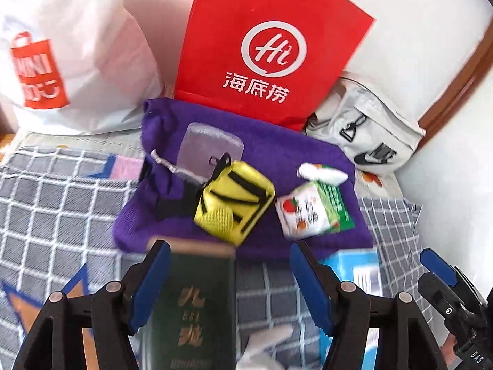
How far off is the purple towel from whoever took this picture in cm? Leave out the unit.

34.7

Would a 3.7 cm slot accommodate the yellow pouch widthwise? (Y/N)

N

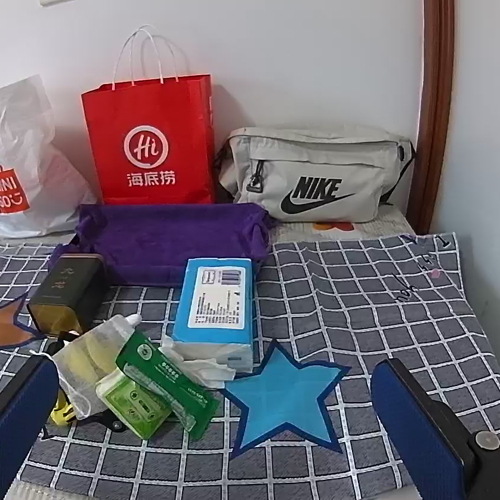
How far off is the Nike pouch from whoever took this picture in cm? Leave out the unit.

65.1

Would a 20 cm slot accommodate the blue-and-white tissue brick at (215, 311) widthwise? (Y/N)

Y

